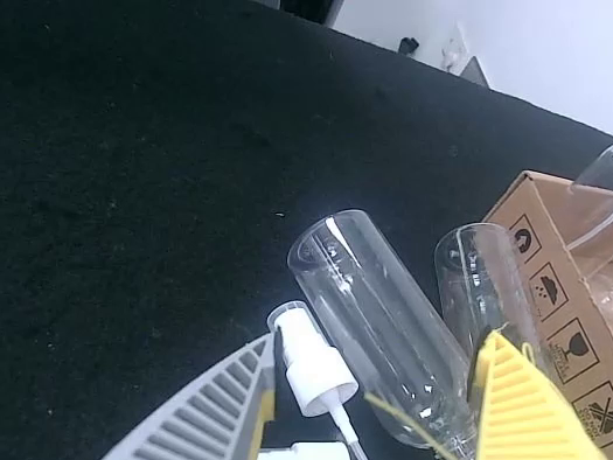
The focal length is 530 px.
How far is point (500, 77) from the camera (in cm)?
137.8
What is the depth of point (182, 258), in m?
0.218
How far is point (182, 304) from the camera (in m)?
0.206
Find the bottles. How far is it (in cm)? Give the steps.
Pixel: (384, 322)
Opposite edges: (351, 370), (437, 313)
Size in the image = sqrt((437 - 351)**2 + (370 - 313)**2) = 103 px
Physical size ~ 4.0 cm
Distance from the camera = focal length * physical size / size in the image = 530 * 4.0 / 103 = 20.6 cm
